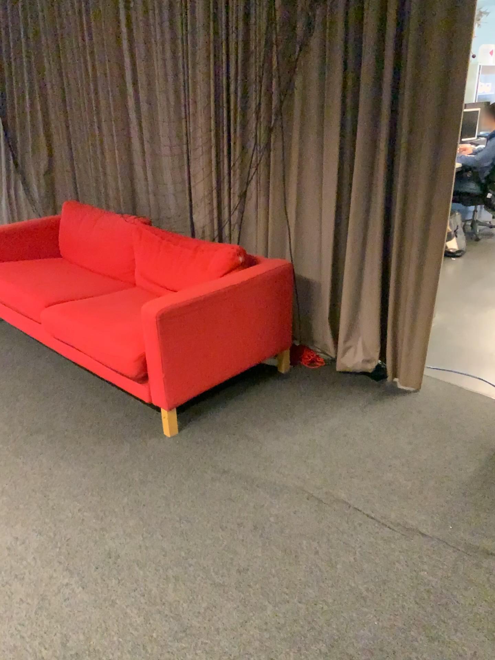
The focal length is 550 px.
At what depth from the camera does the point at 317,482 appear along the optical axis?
7.26 ft

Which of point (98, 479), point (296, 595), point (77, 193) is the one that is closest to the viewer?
point (296, 595)

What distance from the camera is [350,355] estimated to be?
2996mm

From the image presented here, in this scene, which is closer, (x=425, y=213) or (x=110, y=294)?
(x=425, y=213)

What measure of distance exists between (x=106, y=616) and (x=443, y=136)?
2257 mm

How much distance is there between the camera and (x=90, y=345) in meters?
2.63

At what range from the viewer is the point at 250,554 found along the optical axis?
1.87 meters

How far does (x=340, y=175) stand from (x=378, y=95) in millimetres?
406

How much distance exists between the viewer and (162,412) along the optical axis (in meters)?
2.50

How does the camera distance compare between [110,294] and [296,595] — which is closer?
[296,595]

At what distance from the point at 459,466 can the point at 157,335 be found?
1.37 metres

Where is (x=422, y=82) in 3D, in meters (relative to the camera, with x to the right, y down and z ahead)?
(0.76, -1.04, 2.38)

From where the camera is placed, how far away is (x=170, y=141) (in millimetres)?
3549

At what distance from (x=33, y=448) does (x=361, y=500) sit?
1434 mm

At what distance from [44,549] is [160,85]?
276 cm

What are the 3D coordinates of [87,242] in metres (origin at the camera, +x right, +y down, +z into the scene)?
(-1.05, -0.53, 3.64)

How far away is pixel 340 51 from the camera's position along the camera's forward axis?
2562 mm

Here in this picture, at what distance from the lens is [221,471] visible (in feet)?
7.51

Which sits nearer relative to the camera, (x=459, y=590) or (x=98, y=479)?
(x=459, y=590)

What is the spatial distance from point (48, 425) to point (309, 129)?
1936mm

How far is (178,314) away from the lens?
7.84 feet

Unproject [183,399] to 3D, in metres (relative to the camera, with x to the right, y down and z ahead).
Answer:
(-0.29, 0.35, 2.55)

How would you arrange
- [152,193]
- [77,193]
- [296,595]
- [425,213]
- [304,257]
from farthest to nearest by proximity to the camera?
[77,193], [152,193], [304,257], [425,213], [296,595]
